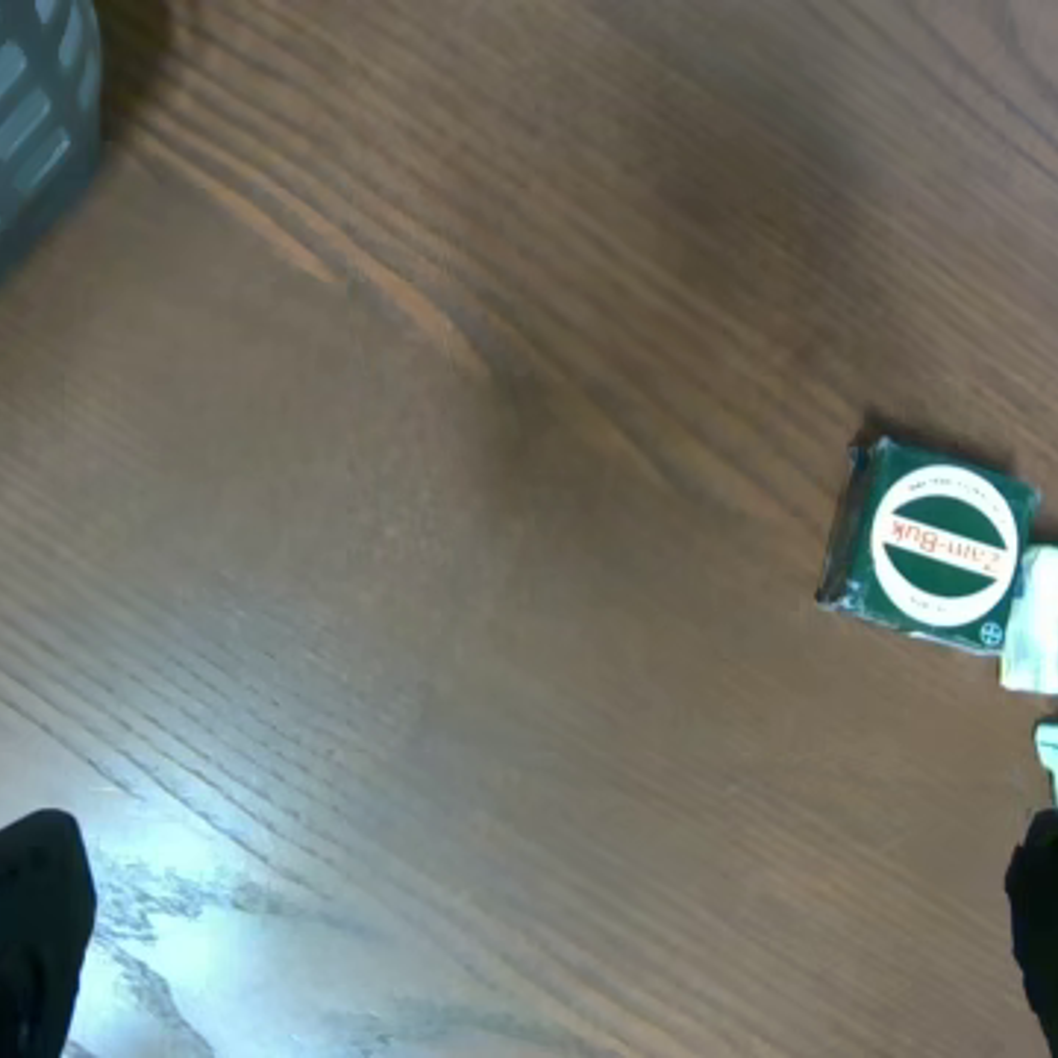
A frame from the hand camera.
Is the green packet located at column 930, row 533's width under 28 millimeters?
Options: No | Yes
No
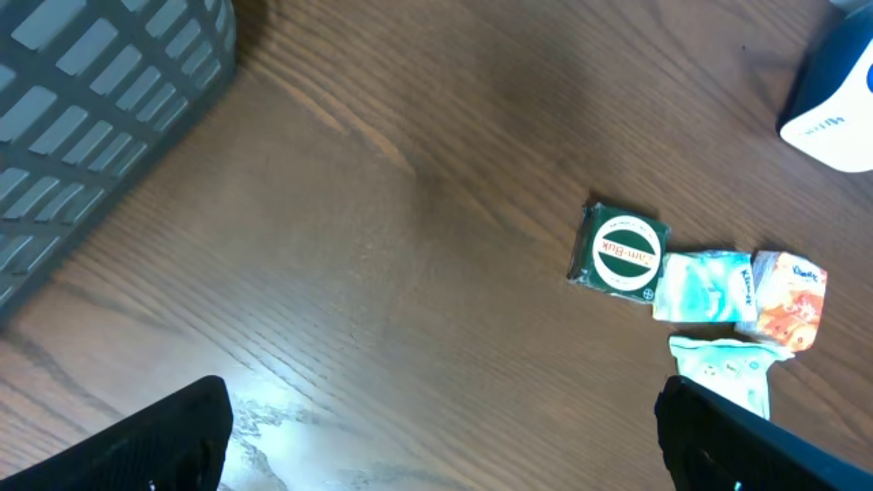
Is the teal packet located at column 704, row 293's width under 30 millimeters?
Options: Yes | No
No
